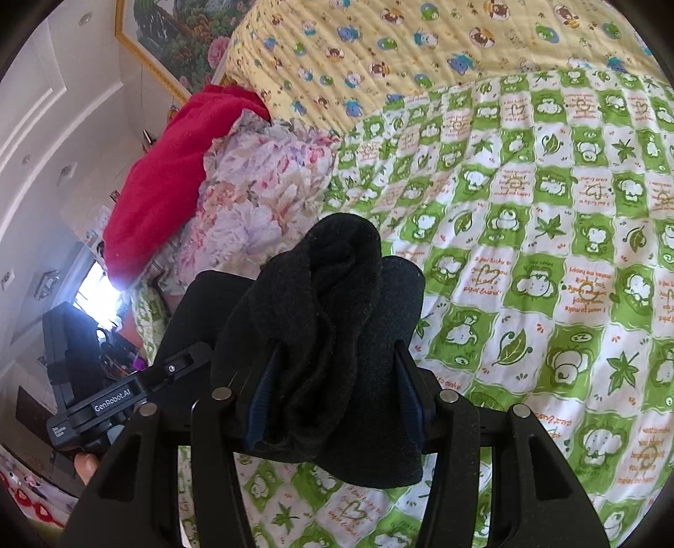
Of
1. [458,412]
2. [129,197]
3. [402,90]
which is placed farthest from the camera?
[129,197]

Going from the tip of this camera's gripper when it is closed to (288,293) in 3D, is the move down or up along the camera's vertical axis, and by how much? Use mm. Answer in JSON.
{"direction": "up", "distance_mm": 30}

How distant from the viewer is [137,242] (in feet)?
1.254

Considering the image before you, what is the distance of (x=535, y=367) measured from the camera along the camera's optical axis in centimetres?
10.8

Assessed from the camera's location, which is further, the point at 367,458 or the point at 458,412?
the point at 367,458

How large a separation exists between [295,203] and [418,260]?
25.6cm

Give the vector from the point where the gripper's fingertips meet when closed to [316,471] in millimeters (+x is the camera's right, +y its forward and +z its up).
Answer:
(-15, 23, -105)

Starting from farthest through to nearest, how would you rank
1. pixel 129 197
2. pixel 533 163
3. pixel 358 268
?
pixel 129 197, pixel 533 163, pixel 358 268

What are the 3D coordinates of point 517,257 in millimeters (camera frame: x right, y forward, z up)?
(128, 150, 15)

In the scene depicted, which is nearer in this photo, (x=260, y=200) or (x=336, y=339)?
(x=336, y=339)

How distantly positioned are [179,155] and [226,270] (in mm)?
263

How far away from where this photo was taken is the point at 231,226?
15.91 inches

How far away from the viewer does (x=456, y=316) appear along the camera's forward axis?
16.4 cm

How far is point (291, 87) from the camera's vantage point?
36.7 cm

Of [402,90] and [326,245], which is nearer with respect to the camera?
[326,245]

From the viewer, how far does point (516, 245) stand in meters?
0.155

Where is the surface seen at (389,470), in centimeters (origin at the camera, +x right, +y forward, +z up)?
(2.3, 8.8, -8.3)

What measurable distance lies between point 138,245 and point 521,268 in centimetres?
55.7

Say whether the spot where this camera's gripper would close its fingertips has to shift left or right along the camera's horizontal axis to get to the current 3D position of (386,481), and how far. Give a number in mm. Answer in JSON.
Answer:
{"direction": "right", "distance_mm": 21}

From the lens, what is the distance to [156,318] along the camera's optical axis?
0.444m

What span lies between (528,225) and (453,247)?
0.066 meters

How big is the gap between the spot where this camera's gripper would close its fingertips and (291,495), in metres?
0.136

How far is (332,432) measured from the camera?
103 millimetres

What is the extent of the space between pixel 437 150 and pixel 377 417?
0.886ft

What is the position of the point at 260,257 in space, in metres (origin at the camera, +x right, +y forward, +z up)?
(-0.117, 0.397, 0.033)

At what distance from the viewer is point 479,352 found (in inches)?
5.46

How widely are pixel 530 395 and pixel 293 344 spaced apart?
130 mm
